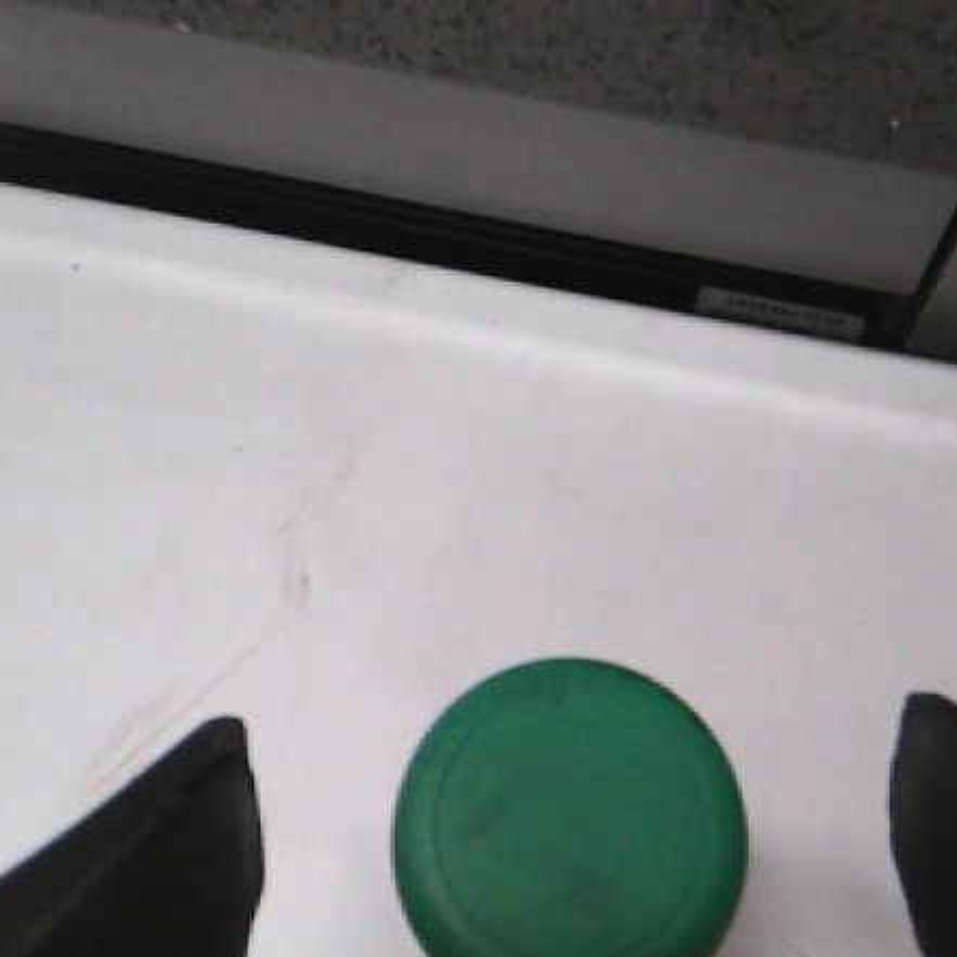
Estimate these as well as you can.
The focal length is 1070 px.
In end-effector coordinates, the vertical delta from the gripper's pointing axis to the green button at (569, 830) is 2 mm down.
